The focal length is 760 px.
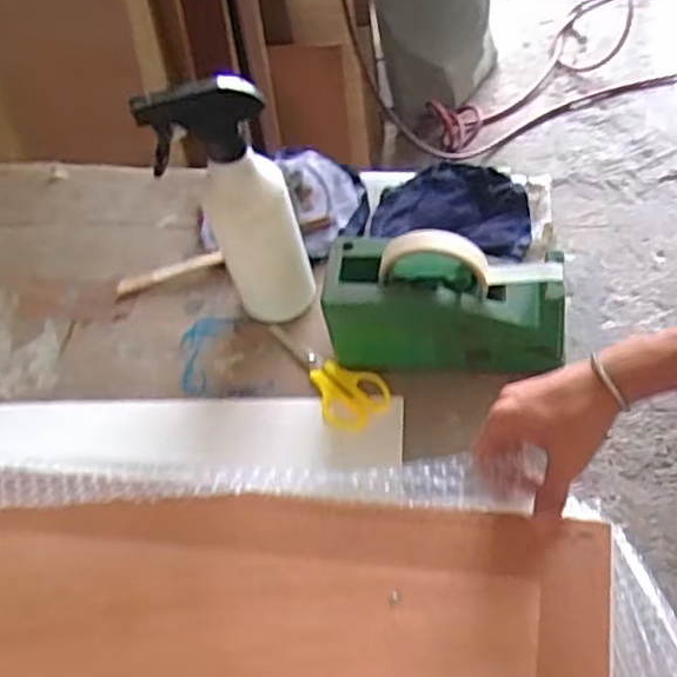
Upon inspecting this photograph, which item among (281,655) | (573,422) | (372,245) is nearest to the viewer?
(573,422)

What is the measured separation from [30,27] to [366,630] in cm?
167.1

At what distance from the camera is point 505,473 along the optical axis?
52.4cm

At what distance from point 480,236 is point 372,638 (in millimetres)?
407

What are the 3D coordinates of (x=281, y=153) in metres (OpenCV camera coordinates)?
(-0.055, -0.202, 0.871)

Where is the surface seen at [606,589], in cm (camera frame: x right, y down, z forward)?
(19.2, 17.9, 50.9)

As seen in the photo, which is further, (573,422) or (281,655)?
(281,655)

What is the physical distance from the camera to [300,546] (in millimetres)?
563

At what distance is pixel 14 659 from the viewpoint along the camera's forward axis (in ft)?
1.812

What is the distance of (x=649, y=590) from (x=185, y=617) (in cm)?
32.5

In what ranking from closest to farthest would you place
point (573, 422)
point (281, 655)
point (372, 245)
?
point (573, 422) → point (281, 655) → point (372, 245)

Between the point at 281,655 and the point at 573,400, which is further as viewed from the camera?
the point at 281,655

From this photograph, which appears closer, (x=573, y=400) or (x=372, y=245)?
(x=573, y=400)

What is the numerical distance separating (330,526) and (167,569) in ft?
0.388

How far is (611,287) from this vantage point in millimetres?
1685

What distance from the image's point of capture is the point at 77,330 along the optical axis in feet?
2.534

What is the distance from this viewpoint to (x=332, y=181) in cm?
82.3

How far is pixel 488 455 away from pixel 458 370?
0.158m

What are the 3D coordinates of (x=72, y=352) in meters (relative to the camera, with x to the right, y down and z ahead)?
(-0.236, 0.015, 0.752)

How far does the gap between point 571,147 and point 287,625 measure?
172.6cm

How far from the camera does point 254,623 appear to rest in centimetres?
53.5

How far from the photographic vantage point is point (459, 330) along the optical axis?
634mm

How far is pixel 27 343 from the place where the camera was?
76.6 cm
